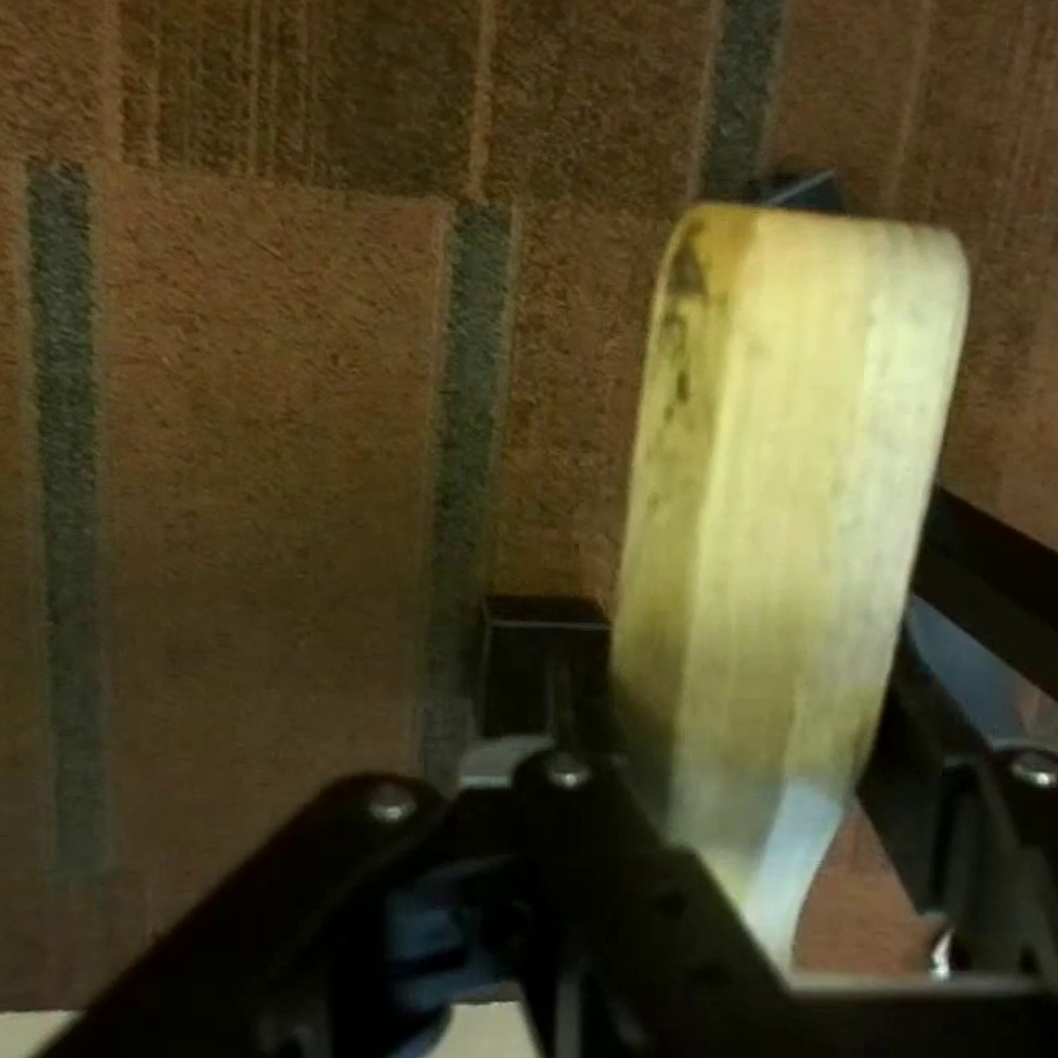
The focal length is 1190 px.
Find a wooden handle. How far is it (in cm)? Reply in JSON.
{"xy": [806, 301], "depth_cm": 12.8}
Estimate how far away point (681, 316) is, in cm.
13.6
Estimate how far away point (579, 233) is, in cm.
94.8
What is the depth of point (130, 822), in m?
1.077
